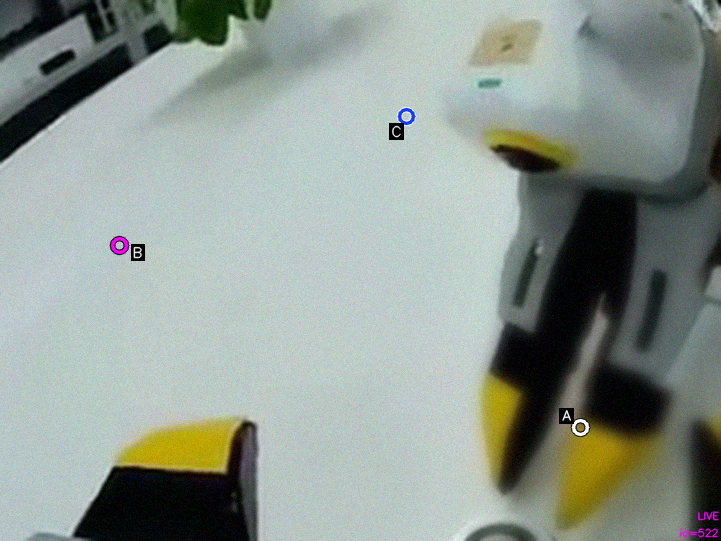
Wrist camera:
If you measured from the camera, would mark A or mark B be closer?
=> Mark A.
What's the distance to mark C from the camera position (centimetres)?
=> 53.5 centimeters.
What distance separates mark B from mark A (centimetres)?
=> 46.3 centimeters.
